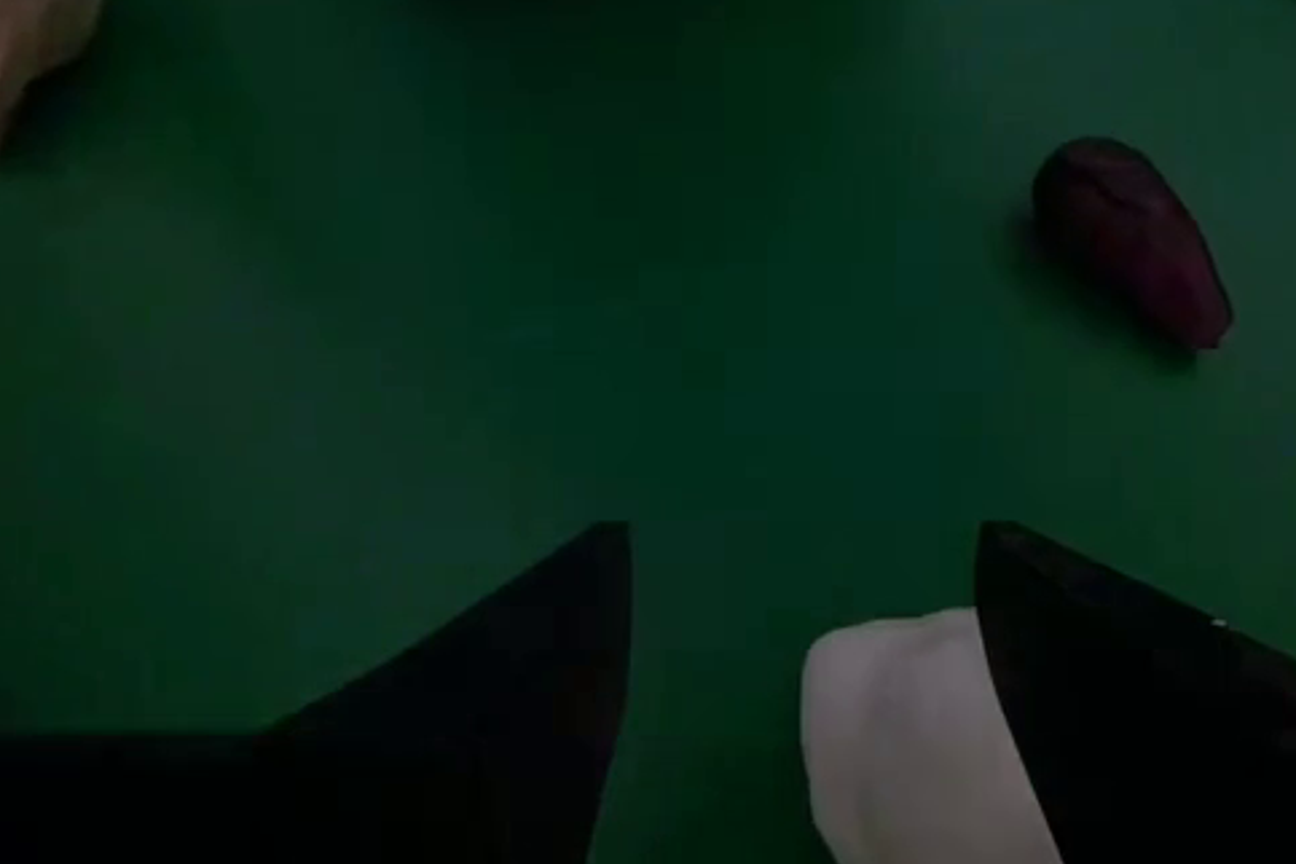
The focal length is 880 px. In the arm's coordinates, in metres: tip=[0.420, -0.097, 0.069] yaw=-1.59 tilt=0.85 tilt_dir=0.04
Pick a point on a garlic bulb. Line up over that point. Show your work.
Garlic bulb: at (910, 752)
Where the gripper would land: (810, 676)
Offset right in the image ≈ 0.015 m
Offset up in the image ≈ -0.019 m
Image right, in the arm's axes = (cos(yaw), sin(yaw)) = (cos(-1.59), sin(-1.59)) = (-0.019, -1.000)
Image up, in the arm's axes = (-sin(yaw), cos(yaw)) = (1.000, -0.019)
Move = offset right × image right + offset up × image up = 0.015 × (-0.019, -1.000) + (-0.019) × (1.000, -0.019) = (-0.019, -0.015) m
Goal = tip + move = (0.420, -0.097) + (-0.019, -0.015) = (0.401, -0.112) m
Distance to move = √((-0.019)² + (-0.015)²) = 0.024 m
Lined up to begin with (within 0.02 m)? 0.024 ≥ 0.02, so no
